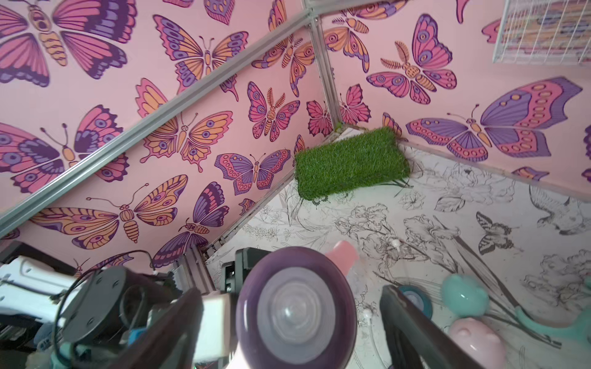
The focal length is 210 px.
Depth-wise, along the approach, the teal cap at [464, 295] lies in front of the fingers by 176 millimetres.
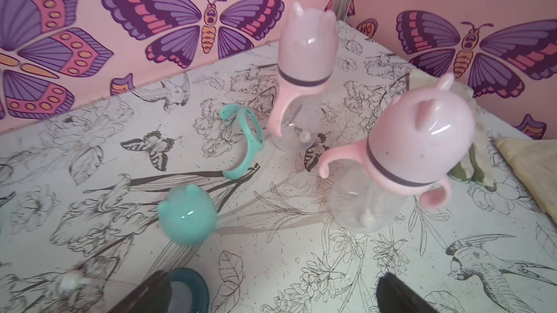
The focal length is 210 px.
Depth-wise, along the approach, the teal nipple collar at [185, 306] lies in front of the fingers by 67 millimetres.
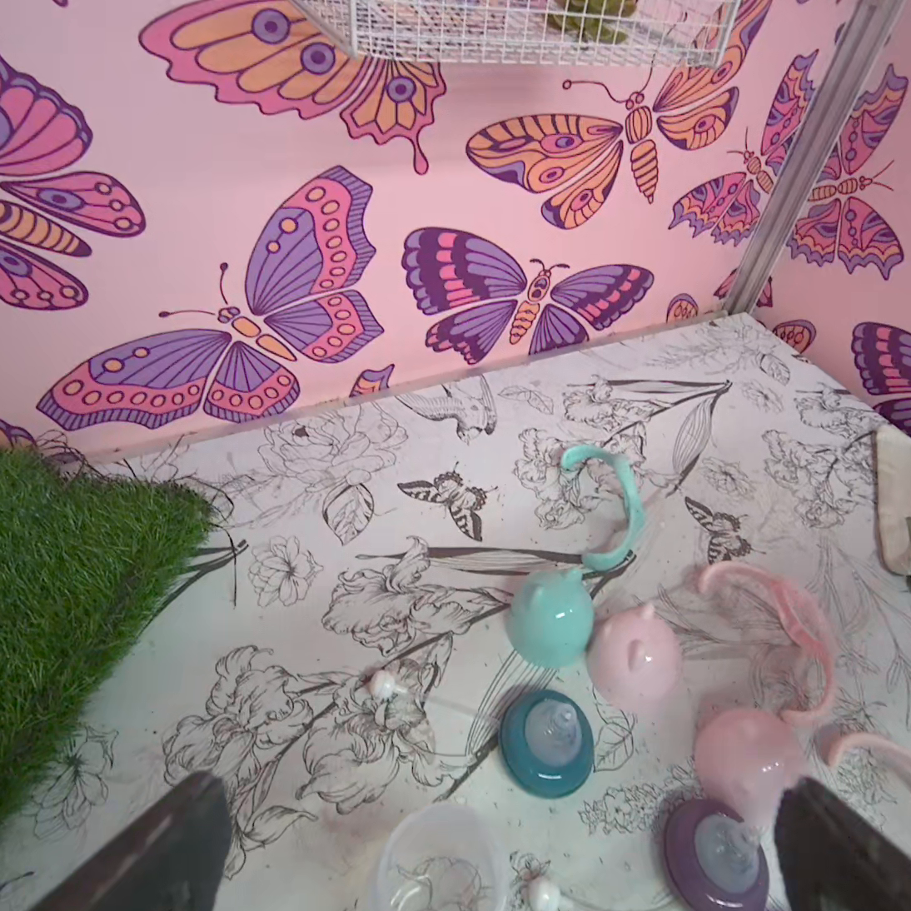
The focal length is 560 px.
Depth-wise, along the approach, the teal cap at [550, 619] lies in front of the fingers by 267 millimetres.
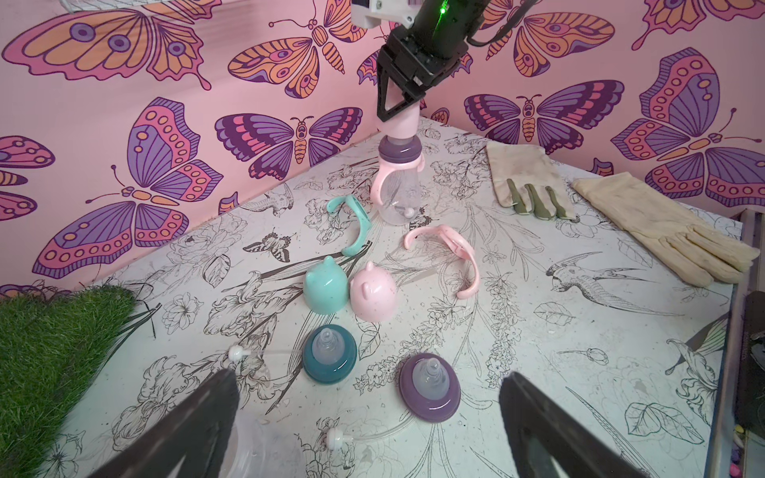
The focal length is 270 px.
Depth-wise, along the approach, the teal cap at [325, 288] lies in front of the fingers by 230 millimetres.
